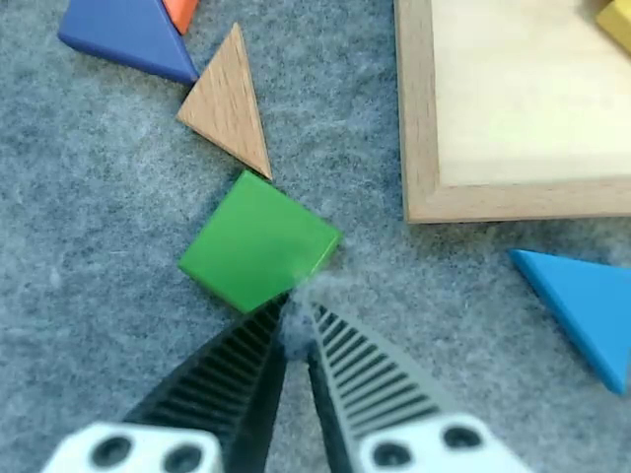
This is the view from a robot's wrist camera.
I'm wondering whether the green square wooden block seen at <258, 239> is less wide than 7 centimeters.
Yes
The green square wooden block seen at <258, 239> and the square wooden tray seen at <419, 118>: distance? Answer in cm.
5.9 centimeters
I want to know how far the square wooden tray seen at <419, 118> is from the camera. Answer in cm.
13.0 centimeters
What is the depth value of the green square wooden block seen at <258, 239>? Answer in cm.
12.9 centimeters
